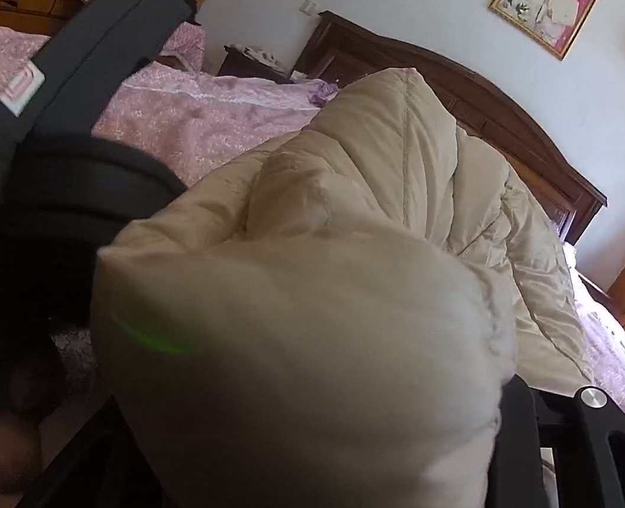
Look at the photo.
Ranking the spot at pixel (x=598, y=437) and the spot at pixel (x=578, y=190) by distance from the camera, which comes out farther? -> the spot at pixel (x=578, y=190)
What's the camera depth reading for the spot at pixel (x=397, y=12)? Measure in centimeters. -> approx. 174 centimeters
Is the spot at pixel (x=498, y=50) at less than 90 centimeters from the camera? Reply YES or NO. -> NO
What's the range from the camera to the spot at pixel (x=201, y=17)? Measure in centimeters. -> approx. 203 centimeters
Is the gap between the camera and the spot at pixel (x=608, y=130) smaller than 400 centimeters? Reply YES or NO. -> YES
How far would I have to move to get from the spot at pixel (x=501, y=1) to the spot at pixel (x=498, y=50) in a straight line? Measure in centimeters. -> approx. 33 centimeters
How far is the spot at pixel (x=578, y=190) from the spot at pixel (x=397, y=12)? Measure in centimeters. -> approx. 154 centimeters
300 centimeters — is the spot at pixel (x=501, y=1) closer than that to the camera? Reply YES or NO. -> YES
